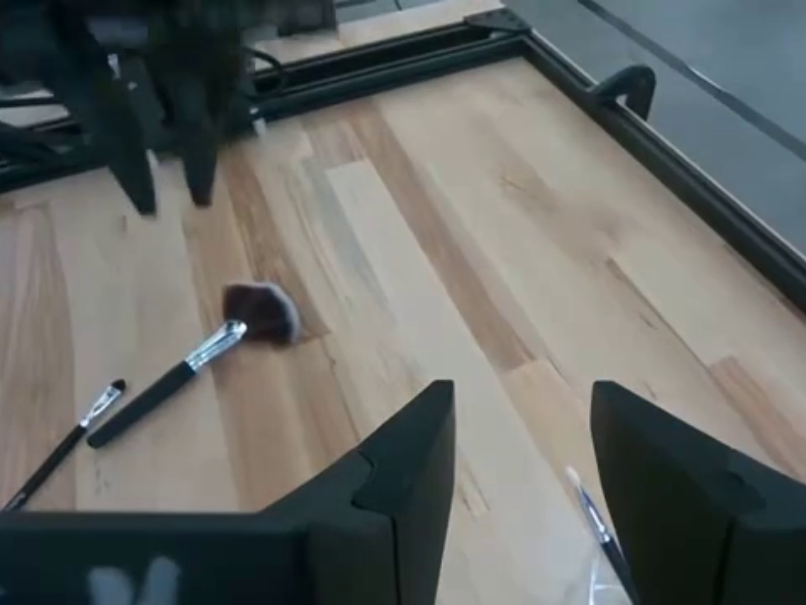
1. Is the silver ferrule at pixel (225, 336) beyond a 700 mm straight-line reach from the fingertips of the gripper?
no
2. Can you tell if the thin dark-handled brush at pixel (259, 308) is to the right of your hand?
no
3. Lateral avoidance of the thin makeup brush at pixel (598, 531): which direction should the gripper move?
left
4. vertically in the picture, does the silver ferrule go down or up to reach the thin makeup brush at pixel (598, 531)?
down
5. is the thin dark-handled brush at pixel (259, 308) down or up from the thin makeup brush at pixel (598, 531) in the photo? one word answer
up
